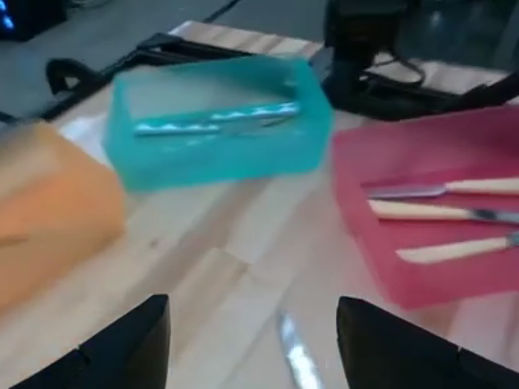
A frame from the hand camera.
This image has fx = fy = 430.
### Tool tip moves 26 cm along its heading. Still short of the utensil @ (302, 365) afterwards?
No

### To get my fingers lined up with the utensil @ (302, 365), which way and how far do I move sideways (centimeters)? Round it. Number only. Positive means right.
6

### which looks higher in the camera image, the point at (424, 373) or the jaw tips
The jaw tips

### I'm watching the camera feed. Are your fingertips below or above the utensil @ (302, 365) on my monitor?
Above

